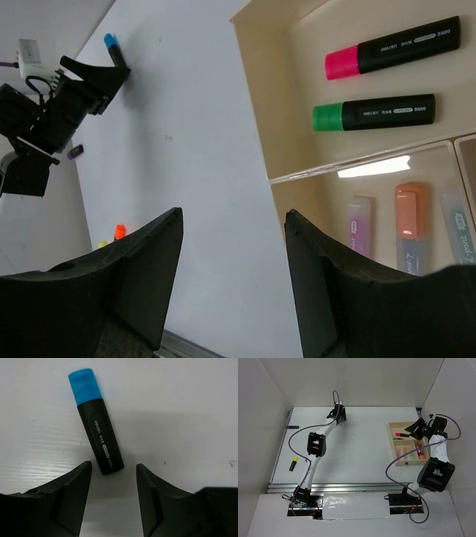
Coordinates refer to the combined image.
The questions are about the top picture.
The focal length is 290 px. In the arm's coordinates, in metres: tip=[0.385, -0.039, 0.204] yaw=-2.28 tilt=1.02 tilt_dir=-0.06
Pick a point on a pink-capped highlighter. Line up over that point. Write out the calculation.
Pink-capped highlighter: pixel (391, 52)
Going straight down, the gripper lands at: (372, 179)
Gap right in the image ≈ 0.016 m
Gap up in the image ≈ 0.110 m
Image right, in the arm's axes = (cos(yaw), sin(yaw)) = (cos(-2.28), sin(-2.28)) = (-0.651, -0.759)
Image up, in the arm's axes = (-sin(yaw), cos(yaw)) = (0.759, -0.651)
Move = gap right × image right + gap up × image up = 0.016 × (-0.651, -0.759) + 0.110 × (0.759, -0.651) = (0.073, -0.084) m
Target = tip + move = (0.385, -0.039) + (0.073, -0.084) = (0.458, -0.123) m
Length of the move = √(0.073² + (-0.084)²) = 0.111 m
Lined up before the move (within 0.02 m)? 0.111 ≥ 0.02, so no
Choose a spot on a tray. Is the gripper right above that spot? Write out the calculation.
Tray: pixel (258, 78)
Going straight down, the gripper lands at: (372, 179)
Gap right in the image ≈ -0.095 m
Gap up in the image ≈ 0.099 m
Image right, in the arm's axes = (cos(yaw), sin(yaw)) = (cos(-2.28), sin(-2.28)) = (-0.651, -0.759)
Image up, in the arm's axes = (-sin(yaw), cos(yaw)) = (0.759, -0.651)
Move = gap right × image right + gap up × image up = -0.095 × (-0.651, -0.759) + 0.099 × (0.759, -0.651) = (0.137, 0.008) m
Target = tip + move = (0.385, -0.039) + (0.137, 0.008) = (0.522, -0.031) m
Length of the move = √(0.137² + 0.008²) = 0.137 m
Lined up (within 0.02 m)? 0.137 ≥ 0.02, so no
